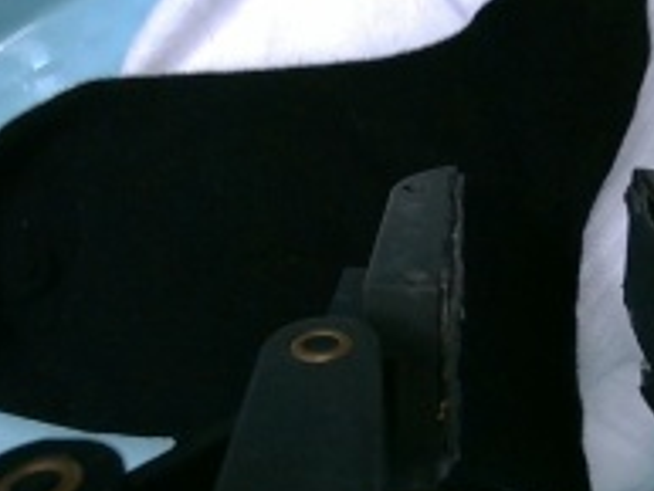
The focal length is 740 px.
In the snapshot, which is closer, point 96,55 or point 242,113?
point 242,113

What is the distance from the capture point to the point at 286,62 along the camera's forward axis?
175mm

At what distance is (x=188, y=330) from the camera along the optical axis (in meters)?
0.180

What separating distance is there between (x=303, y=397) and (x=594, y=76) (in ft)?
0.264

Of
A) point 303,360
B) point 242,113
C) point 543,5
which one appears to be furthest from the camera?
point 242,113

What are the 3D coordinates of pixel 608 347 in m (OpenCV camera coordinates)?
(0.053, 0.020, 0.135)

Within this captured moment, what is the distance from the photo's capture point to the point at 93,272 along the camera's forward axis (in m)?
0.187

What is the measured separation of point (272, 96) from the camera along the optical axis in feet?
0.575

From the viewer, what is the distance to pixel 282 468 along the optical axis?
0.193 ft

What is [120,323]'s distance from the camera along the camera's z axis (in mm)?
184

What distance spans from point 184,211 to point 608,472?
11.0 centimetres

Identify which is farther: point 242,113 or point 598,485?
point 242,113

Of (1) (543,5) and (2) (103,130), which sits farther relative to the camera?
(2) (103,130)

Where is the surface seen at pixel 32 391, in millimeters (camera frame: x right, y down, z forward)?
(-65, 32, 186)

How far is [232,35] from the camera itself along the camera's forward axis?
0.180 m

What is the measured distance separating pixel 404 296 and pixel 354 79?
10.4 cm

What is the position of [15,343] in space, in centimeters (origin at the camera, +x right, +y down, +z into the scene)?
(-7.0, 2.2, 19.0)

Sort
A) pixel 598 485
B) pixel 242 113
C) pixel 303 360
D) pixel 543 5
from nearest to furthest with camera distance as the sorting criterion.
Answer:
pixel 303 360 → pixel 543 5 → pixel 598 485 → pixel 242 113

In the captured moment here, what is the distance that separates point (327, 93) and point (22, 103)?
84 mm

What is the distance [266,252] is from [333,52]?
0.049 metres

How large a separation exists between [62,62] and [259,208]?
0.072 meters

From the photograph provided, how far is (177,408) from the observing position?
0.180 m

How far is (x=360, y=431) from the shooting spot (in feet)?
0.201
